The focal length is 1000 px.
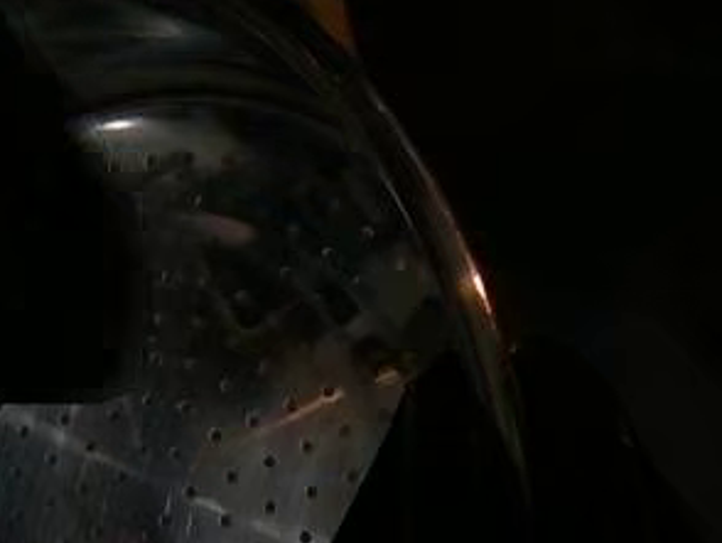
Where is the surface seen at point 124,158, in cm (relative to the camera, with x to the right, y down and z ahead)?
(-3.8, -1.9, 16.4)

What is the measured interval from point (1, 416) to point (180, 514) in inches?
1.63

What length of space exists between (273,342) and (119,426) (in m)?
0.034

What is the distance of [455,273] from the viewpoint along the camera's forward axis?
91mm

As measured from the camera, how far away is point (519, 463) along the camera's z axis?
0.084m

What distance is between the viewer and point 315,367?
0.161m

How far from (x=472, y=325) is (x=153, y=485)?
10.0cm

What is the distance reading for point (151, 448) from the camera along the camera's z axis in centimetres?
17.2

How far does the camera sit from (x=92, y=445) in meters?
0.178

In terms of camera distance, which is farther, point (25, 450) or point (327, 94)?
point (25, 450)

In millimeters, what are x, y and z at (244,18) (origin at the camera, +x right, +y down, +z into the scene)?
(-13, -28, 112)

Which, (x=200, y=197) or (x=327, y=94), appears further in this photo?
(x=200, y=197)

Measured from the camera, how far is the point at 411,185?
9.8cm

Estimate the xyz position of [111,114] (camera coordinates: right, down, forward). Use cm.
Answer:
(-3.9, -2.5, 15.9)

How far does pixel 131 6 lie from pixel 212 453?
0.241 feet

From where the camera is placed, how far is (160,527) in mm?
173

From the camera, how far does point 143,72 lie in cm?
15.2

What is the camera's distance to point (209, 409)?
16.8 cm

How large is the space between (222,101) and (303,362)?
0.043 m
